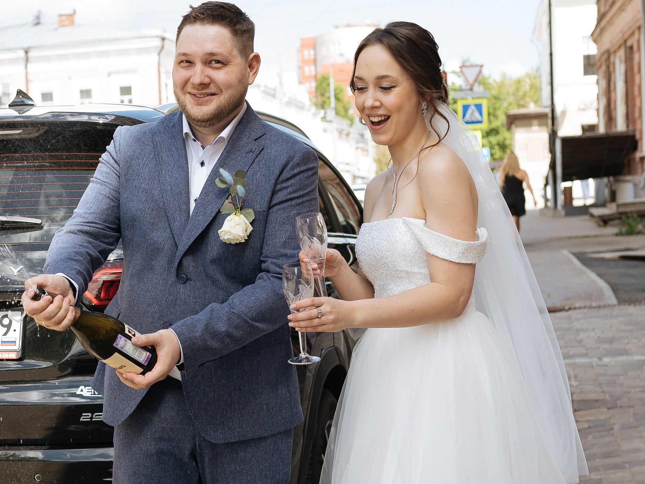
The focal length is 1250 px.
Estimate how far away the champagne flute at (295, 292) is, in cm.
257.0
